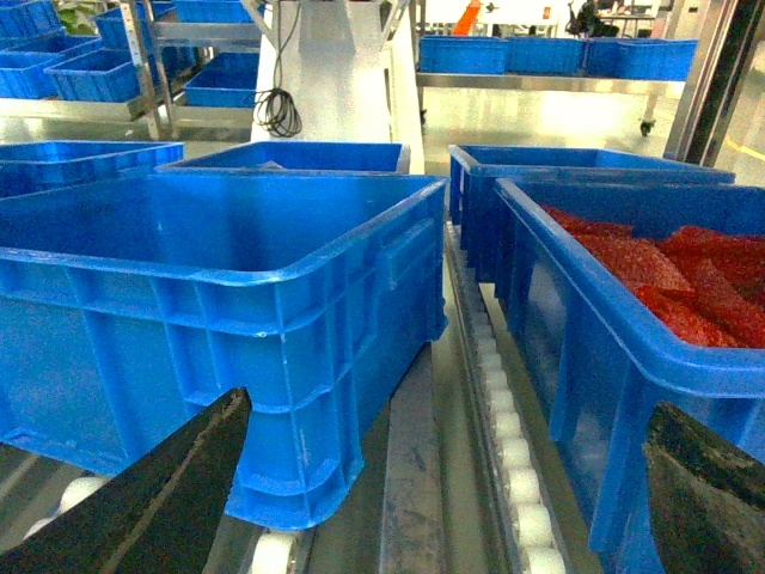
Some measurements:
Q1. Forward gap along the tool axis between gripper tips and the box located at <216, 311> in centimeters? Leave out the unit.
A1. 12.4

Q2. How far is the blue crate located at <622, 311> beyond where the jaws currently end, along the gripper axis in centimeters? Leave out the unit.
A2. 12.4

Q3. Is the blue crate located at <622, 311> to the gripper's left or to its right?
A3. right

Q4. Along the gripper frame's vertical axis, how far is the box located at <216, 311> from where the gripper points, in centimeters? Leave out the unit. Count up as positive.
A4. -5.5

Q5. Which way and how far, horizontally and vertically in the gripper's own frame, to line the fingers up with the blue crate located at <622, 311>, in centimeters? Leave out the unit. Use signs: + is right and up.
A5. [10.3, -5.3]

